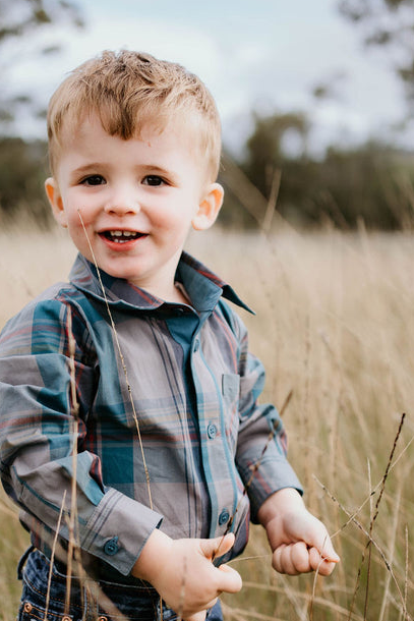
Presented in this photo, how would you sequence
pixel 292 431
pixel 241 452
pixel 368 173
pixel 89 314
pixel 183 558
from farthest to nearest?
pixel 368 173 → pixel 292 431 → pixel 241 452 → pixel 89 314 → pixel 183 558

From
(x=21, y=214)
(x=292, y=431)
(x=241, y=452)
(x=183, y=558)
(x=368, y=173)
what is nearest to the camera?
(x=183, y=558)

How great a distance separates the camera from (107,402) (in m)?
1.12

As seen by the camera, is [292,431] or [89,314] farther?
[292,431]

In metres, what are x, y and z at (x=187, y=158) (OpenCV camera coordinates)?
(-0.04, -0.26, 1.25)

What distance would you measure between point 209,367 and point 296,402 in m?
1.19

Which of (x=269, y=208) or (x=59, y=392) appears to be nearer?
(x=59, y=392)

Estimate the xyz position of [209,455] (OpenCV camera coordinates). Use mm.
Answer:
(4, 250, 1180)

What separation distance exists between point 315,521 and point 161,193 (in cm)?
64

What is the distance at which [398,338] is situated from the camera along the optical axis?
3371mm

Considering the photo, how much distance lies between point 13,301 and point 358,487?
5.89 ft

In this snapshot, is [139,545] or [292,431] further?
[292,431]

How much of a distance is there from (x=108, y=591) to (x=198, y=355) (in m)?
0.43

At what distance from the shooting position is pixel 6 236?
4.84 meters

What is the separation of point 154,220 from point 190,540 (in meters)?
0.54

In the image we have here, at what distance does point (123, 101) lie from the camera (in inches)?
46.2

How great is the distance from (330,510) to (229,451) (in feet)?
2.89

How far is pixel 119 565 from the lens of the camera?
995 millimetres

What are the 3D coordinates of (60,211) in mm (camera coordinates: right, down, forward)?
(-269, -180, 1286)

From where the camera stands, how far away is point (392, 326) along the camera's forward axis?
354 cm

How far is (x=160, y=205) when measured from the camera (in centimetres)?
121

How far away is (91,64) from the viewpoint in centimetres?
127

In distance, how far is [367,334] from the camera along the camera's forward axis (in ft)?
10.2
